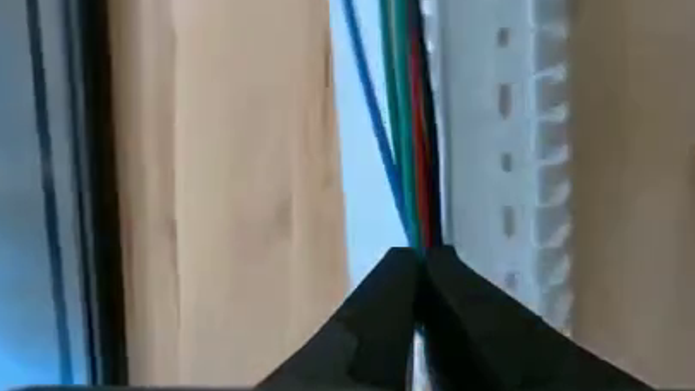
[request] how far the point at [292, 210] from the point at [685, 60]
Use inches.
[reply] 7.5 in
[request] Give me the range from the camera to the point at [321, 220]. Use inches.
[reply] 11.3 in
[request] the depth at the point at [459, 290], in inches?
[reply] 3.3 in
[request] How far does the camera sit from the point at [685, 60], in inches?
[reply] 7.3 in
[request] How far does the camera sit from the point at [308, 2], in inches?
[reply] 10.3 in
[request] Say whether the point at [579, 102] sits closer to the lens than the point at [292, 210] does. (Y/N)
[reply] Y
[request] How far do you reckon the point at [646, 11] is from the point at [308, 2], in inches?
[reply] 5.7 in
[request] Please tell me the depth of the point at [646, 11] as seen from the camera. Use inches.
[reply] 7.4 in
